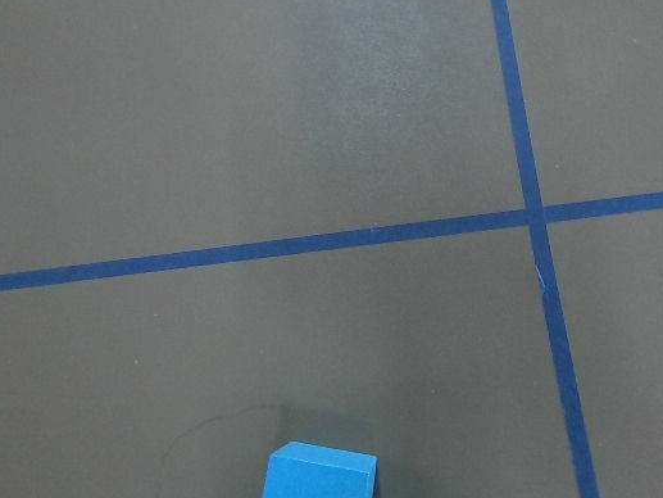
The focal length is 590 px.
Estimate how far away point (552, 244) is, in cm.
32.2
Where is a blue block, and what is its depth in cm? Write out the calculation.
Location: (319, 485)
Endpoints: (264, 480), (376, 480)
Size in pixels = 376 - 264 = 112 px
Actual size ≈ 4.6 cm
Depth = focal length · actual size / size in pixels = 590 · 4.6 / 112 = 24.2 cm
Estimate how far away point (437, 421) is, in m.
0.300
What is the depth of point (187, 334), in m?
0.320
